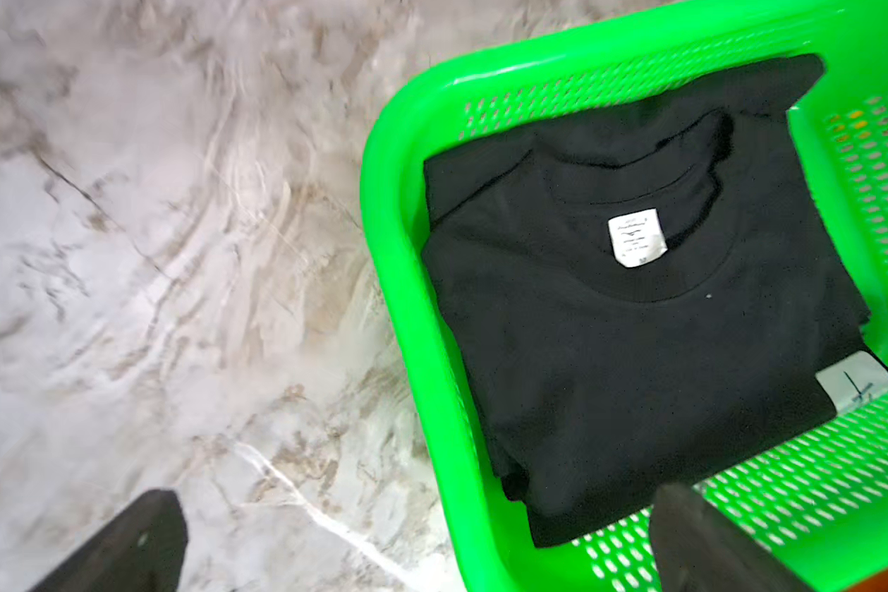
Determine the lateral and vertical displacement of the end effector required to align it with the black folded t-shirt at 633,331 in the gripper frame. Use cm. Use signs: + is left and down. -12.4, 8.2
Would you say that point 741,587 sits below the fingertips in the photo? yes
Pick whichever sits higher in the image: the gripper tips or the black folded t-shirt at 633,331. the black folded t-shirt at 633,331
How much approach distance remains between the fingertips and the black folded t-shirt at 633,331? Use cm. 16.3
